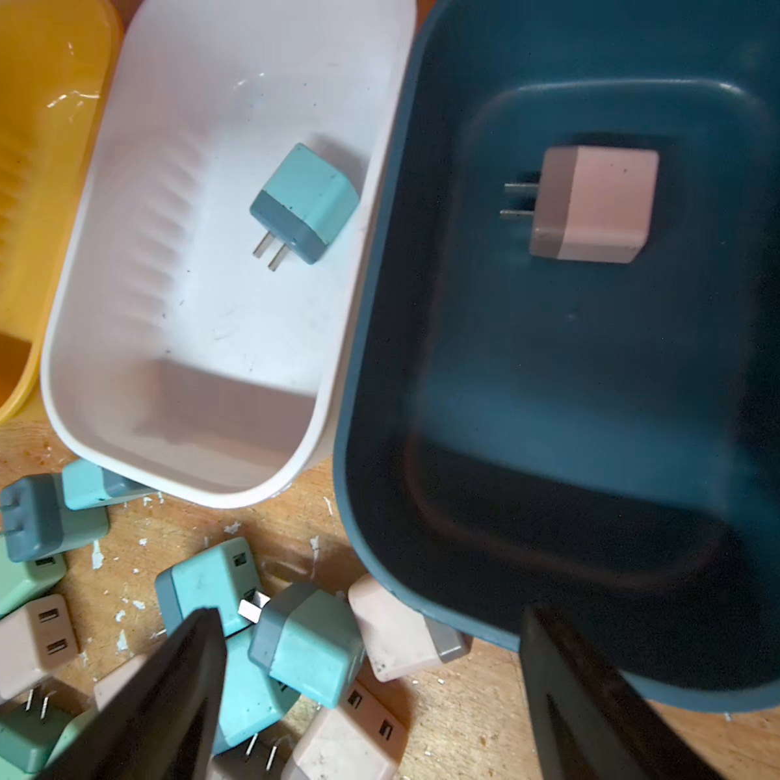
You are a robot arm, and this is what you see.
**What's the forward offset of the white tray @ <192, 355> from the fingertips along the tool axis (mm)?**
188

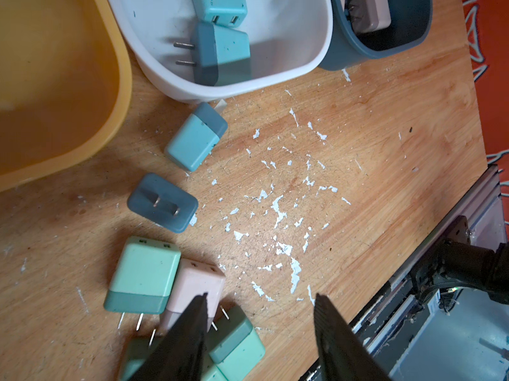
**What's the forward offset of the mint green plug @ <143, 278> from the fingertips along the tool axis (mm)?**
47

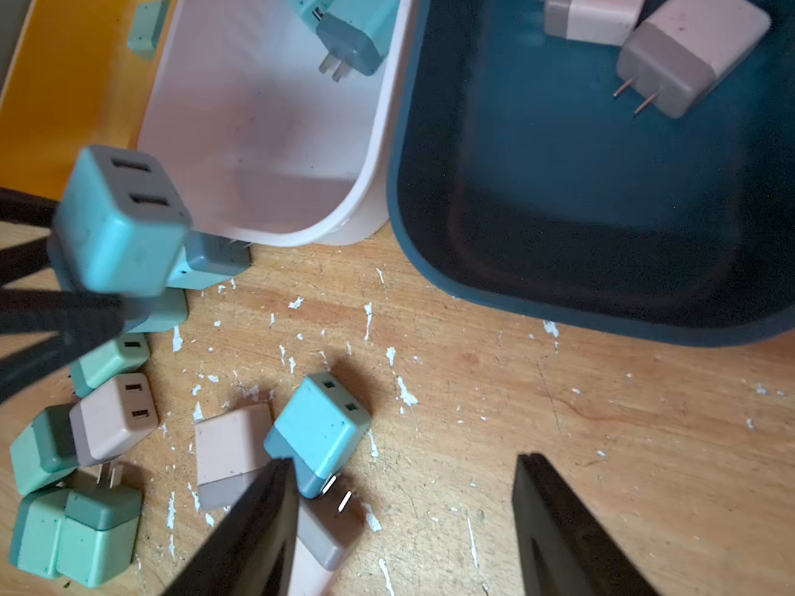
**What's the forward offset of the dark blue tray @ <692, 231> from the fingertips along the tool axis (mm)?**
115

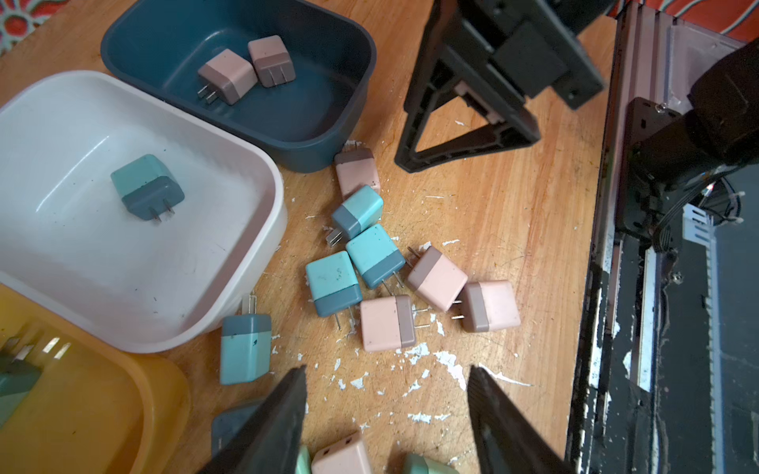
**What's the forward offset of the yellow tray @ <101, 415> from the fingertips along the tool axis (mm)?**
63

